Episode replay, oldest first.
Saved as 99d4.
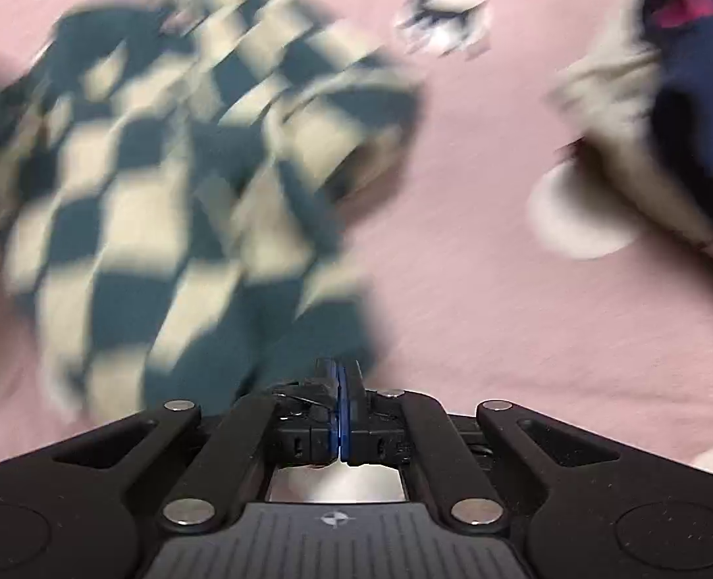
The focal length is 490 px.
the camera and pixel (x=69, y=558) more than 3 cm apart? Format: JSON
{"answer": true}

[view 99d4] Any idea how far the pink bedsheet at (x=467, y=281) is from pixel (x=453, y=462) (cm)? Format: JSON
{"answer_cm": 19.9}

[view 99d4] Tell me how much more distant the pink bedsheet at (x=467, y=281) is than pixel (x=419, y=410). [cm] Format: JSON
{"answer_cm": 16.9}

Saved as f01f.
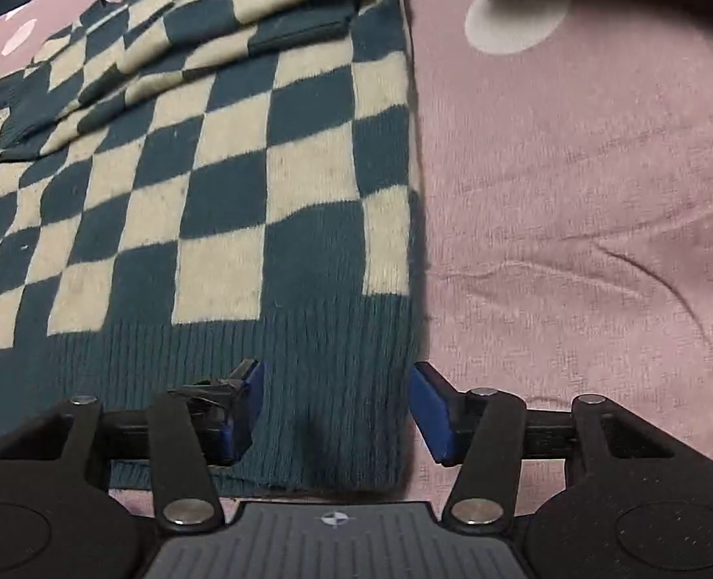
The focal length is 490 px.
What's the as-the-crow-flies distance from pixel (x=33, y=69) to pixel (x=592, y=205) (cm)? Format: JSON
{"answer_cm": 48.8}

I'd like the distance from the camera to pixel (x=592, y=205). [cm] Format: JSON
{"answer_cm": 17.5}

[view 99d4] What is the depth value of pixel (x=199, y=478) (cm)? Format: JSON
{"answer_cm": 6.5}

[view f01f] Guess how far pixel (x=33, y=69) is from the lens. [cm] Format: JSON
{"answer_cm": 36.8}

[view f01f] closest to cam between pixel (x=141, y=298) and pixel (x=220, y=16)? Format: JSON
{"answer": "pixel (x=141, y=298)"}

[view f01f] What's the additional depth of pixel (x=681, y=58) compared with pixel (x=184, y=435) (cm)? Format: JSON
{"answer_cm": 9.4}

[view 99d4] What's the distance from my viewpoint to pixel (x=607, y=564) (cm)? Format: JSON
{"answer_cm": 4.6}

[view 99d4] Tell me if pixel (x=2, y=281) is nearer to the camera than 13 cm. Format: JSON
{"answer": false}

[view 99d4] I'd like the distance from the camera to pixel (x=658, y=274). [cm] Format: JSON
{"answer_cm": 23.8}

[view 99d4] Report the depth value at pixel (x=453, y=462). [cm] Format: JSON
{"answer_cm": 7.2}

